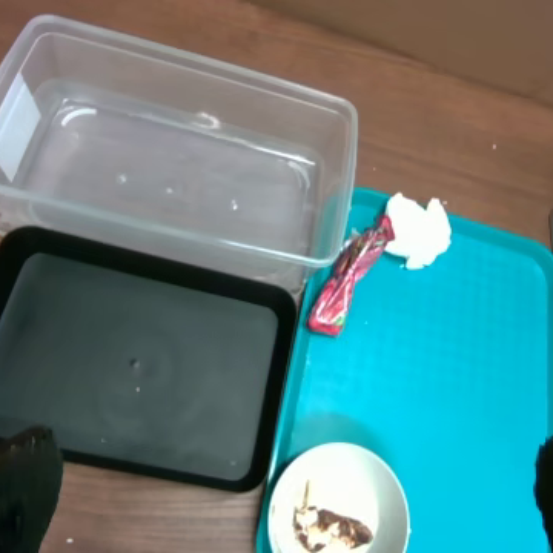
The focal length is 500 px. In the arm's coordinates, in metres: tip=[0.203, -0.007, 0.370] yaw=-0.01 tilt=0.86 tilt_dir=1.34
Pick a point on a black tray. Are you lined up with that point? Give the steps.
Black tray: pixel (123, 344)
Spot straight below the gripper: (189, 470)
Offset right in the image ≈ -0.069 m
Offset up in the image ≈ 0.106 m
Image right, in the arm's axes = (cos(yaw), sin(yaw)) = (cos(-0.01), sin(-0.01)) = (1.000, -0.010)
Image up, in the arm's axes = (-sin(yaw), cos(yaw)) = (0.010, 1.000)
Move = offset right × image right + offset up × image up = -0.069 × (1.000, -0.010) + 0.106 × (0.010, 1.000) = (-0.068, 0.107) m
New position = tip + move = (0.203, -0.007) + (-0.068, 0.107) = (0.135, 0.100) m
Length of the move = √((-0.068)² + 0.107²) = 0.127 m
Lined up (within 0.02 m)? 0.127 ≥ 0.02, so no
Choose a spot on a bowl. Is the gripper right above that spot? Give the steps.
Bowl: pixel (338, 475)
Spot straight below the gripper: (189, 470)
Offset right in the image ≈ 0.130 m
Offset up in the image ≈ -0.003 m
Image right, in the arm's axes = (cos(yaw), sin(yaw)) = (cos(-0.01), sin(-0.01)) = (1.000, -0.010)
Image up, in the arm's axes = (-sin(yaw), cos(yaw)) = (0.010, 1.000)
Move = offset right × image right + offset up × image up = 0.130 × (1.000, -0.010) + (-0.003) × (0.010, 1.000) = (0.130, -0.004) m
New position = tip + move = (0.203, -0.007) + (0.130, -0.004) = (0.333, -0.011) m
Length of the move = √(0.130² + (-0.004)²) = 0.130 m
Lined up (within 0.02 m)? 0.130 ≥ 0.02, so no
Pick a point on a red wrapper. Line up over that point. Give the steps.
Red wrapper: pixel (332, 307)
Spot straight below the gripper: (189, 470)
Offset right in the image ≈ 0.124 m
Offset up in the image ≈ 0.153 m
Image right, in the arm's axes = (cos(yaw), sin(yaw)) = (cos(-0.01), sin(-0.01)) = (1.000, -0.010)
Image up, in the arm's axes = (-sin(yaw), cos(yaw)) = (0.010, 1.000)
Move = offset right × image right + offset up × image up = 0.124 × (1.000, -0.010) + 0.153 × (0.010, 1.000) = (0.126, 0.152) m
New position = tip + move = (0.203, -0.007) + (0.126, 0.152) = (0.329, 0.145) m
Length of the move = √(0.126² + 0.152²) = 0.197 m
Lined up to begin with (within 0.02 m)? 0.197 ≥ 0.02, so no
